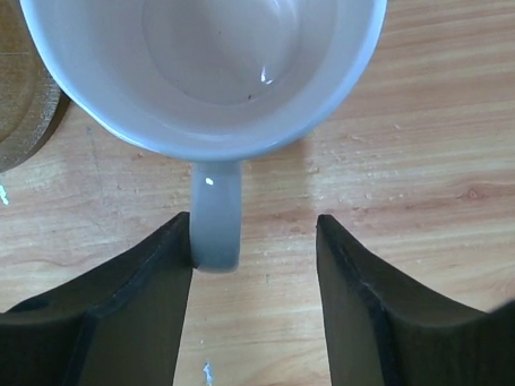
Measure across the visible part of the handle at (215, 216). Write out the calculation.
Actual span ≈ 1.4 cm
Edge pixels: (190, 216), (240, 216)
Span in the image = 240 - 190 = 50 px
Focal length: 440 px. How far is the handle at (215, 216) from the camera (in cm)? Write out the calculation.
Depth = focal length × actual span / span in the image = 440 × 1.4 / 50 = 12.3 cm
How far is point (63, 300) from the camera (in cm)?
7.6
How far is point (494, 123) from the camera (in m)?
0.212
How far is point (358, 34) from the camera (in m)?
0.110
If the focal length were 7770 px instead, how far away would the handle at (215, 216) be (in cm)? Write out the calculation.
Depth = focal length × actual span / span in the image = 7770 × 1.4 / 50 = 217.6 cm
